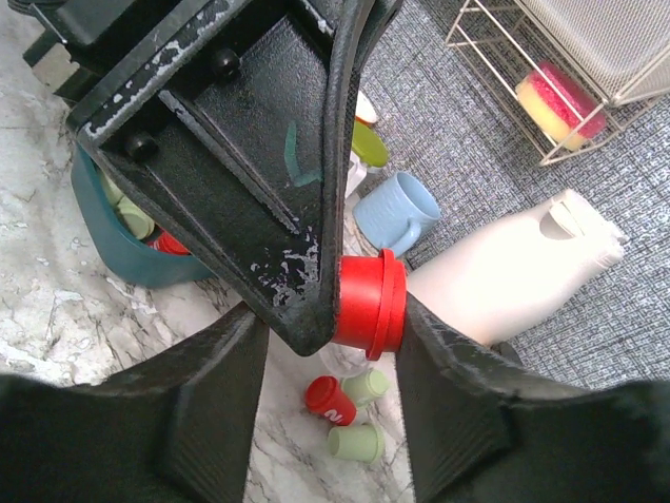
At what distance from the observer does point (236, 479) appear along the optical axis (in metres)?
0.10

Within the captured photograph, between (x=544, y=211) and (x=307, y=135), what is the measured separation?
40.0cm

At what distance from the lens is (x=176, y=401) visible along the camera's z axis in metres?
0.06

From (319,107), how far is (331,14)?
0.02m

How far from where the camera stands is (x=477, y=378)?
75mm

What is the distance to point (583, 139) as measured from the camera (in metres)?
0.44

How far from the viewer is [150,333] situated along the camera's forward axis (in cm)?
32.9

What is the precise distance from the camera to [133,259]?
303 millimetres

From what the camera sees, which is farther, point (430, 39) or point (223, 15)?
point (430, 39)

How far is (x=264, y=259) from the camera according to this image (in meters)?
0.11

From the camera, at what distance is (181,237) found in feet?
0.35

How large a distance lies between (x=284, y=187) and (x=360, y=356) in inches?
14.96

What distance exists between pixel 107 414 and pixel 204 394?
0.03 meters

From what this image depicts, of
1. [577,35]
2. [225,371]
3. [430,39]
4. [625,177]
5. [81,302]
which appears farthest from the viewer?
[430,39]

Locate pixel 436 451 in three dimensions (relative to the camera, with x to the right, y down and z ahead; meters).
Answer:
(0.021, 0.041, 0.085)

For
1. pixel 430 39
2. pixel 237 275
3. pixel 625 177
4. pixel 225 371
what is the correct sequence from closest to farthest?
pixel 225 371, pixel 237 275, pixel 625 177, pixel 430 39

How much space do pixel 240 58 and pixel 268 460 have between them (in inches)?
12.48

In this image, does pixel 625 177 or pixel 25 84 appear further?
pixel 625 177

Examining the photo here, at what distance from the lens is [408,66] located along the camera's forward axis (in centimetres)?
66.9

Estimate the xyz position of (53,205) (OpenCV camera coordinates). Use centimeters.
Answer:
(-23.1, -3.8, 33.7)

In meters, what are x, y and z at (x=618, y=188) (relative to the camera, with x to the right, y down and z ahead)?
(0.350, -0.078, 0.503)

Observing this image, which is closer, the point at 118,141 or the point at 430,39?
the point at 118,141

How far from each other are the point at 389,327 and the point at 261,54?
83mm
